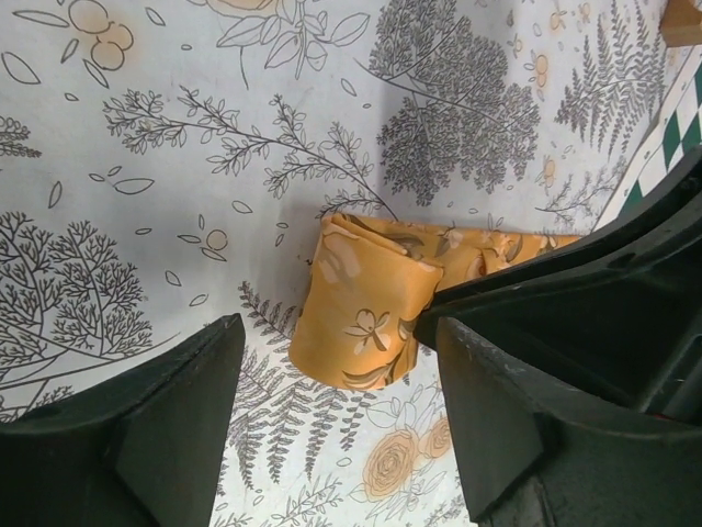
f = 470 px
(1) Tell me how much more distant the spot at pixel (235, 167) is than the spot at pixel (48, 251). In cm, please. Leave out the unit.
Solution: 3.0
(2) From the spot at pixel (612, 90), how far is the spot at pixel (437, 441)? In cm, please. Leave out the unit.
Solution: 25.3
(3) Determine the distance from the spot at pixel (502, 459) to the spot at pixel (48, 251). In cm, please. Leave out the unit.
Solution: 12.7
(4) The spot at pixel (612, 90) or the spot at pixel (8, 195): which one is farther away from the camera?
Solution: spot at pixel (612, 90)
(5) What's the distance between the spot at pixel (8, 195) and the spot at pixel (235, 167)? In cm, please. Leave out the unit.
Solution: 6.5
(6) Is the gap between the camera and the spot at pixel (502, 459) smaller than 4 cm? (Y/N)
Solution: N
